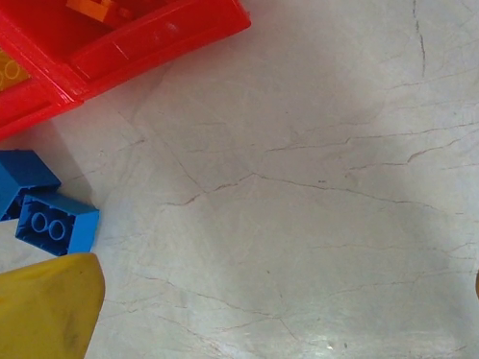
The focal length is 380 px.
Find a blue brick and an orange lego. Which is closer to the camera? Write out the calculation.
Blue brick: pixel (58, 224), depth ≈ 25.1 cm
Orange lego: pixel (102, 9), depth ≈ 22.3 cm
Comparison: 22.3 < 25.1
Closer: orange lego
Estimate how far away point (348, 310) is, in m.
0.211
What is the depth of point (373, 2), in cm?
21.5
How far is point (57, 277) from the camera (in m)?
0.077
